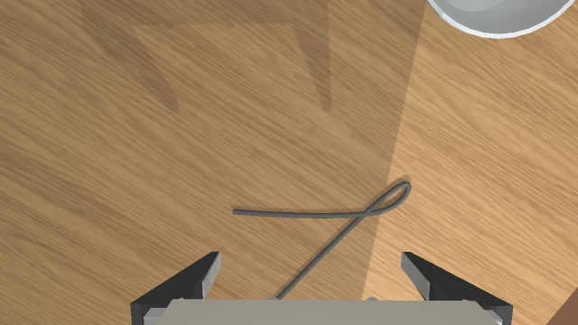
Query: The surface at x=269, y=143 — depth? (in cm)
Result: 23.3 cm
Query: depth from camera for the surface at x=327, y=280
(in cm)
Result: 24.7 cm
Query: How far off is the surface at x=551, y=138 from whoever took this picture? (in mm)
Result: 231 mm
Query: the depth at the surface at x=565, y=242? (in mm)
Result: 241 mm
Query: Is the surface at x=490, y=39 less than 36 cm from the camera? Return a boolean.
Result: true
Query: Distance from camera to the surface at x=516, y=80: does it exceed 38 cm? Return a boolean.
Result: false
